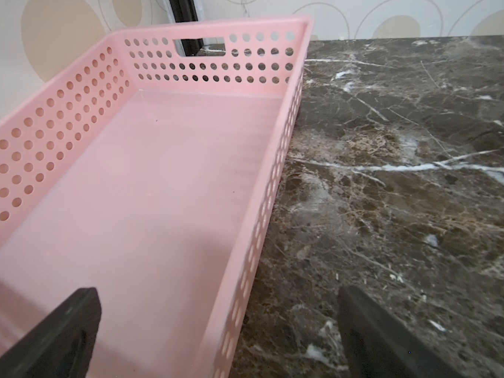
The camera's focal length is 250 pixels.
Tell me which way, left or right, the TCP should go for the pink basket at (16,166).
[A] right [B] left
[B] left
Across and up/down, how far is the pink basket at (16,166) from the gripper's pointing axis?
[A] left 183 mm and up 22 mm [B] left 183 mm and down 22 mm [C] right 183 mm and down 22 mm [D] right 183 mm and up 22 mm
[B] left 183 mm and down 22 mm
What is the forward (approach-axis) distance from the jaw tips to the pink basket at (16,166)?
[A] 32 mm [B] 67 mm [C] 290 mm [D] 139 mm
[D] 139 mm
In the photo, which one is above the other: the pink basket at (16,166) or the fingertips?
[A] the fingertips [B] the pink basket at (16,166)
[B] the pink basket at (16,166)
